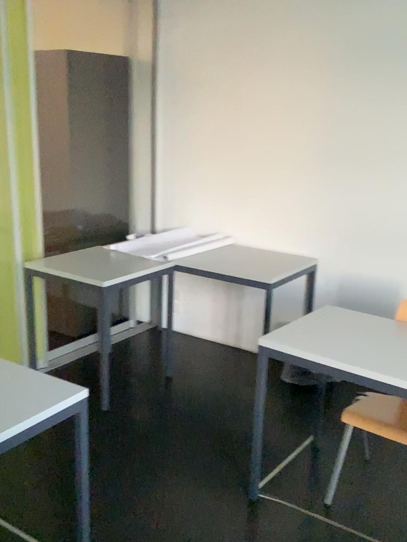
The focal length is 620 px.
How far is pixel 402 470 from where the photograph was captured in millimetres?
2808

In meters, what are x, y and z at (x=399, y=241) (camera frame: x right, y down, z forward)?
(1.09, -0.16, 3.45)

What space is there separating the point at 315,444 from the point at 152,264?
1.30 meters

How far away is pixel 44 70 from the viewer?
12.5 feet

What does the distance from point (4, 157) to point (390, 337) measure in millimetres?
2175

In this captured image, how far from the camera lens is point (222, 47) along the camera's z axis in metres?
3.85

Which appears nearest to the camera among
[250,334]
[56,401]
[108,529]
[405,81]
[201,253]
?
[56,401]

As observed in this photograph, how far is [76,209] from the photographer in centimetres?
415

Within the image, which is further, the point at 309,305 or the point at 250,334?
the point at 250,334

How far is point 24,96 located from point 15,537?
2206 millimetres

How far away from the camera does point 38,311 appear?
374 cm

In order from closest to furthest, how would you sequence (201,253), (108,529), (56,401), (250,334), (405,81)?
(56,401) → (108,529) → (405,81) → (201,253) → (250,334)

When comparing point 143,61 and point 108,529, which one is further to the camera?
point 143,61

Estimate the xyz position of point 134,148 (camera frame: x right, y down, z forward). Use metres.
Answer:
(-0.48, -0.86, 4.36)

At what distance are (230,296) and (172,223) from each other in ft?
2.18

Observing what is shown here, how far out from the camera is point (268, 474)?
9.01 feet

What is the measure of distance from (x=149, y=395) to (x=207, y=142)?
167cm

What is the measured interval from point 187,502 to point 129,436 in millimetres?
610

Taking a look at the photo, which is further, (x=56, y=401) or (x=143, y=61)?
(x=143, y=61)

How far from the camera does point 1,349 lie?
11.6 feet

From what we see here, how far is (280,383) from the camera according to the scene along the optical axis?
145 inches

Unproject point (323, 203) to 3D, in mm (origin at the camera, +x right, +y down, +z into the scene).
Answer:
(710, -396, 3669)

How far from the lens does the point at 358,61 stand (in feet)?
11.1
